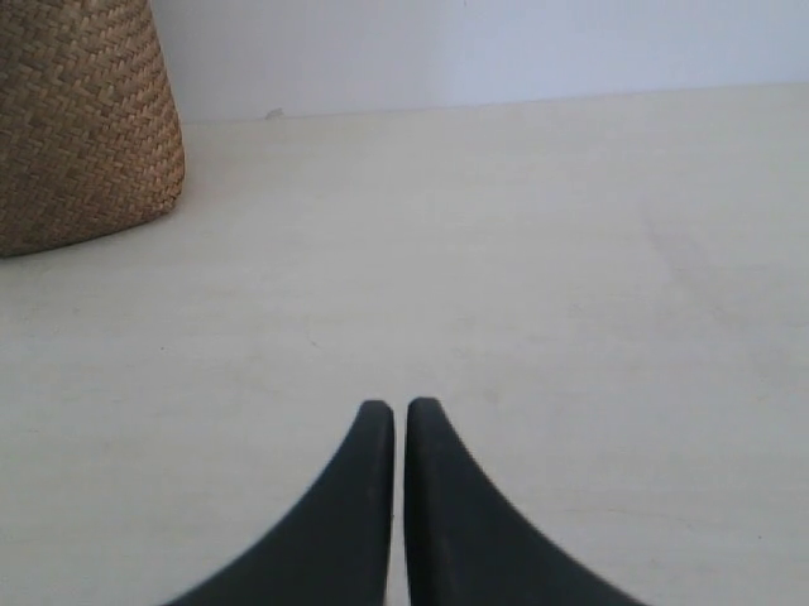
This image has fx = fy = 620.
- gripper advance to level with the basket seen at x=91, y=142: 359 mm
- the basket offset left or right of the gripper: left by 219 mm
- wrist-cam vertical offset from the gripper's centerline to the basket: up by 4 mm
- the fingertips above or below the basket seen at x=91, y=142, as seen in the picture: below
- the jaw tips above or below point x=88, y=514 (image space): above
